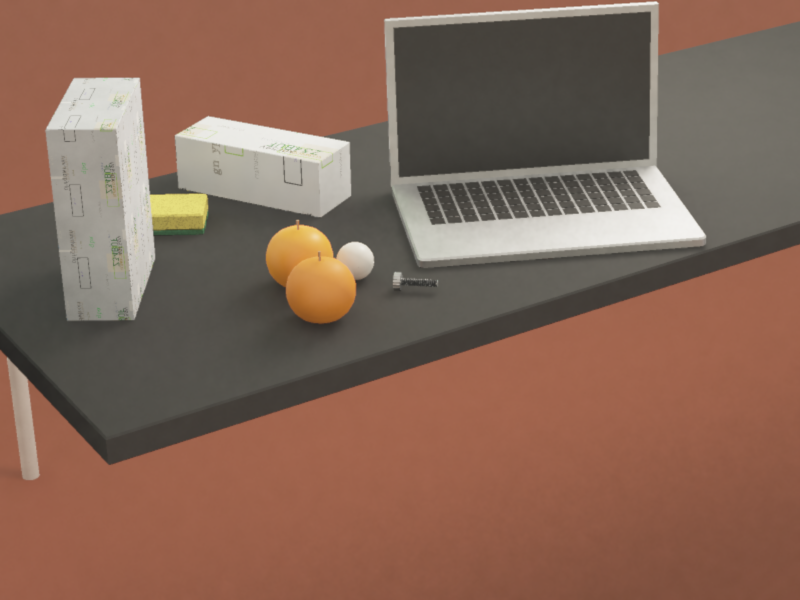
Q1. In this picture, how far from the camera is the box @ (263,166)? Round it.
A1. about 7 ft

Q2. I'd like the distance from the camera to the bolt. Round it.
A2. about 6 ft

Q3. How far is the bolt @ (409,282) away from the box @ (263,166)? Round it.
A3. about 1 ft

